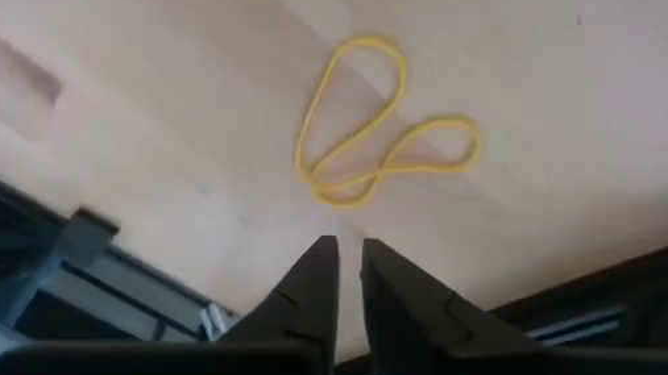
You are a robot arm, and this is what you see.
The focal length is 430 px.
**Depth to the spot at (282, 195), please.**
20.9 cm.

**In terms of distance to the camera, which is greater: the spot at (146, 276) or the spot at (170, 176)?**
The spot at (146, 276).

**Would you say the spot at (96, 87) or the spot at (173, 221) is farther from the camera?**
The spot at (173, 221).

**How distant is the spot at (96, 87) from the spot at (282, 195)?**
9.6 cm.

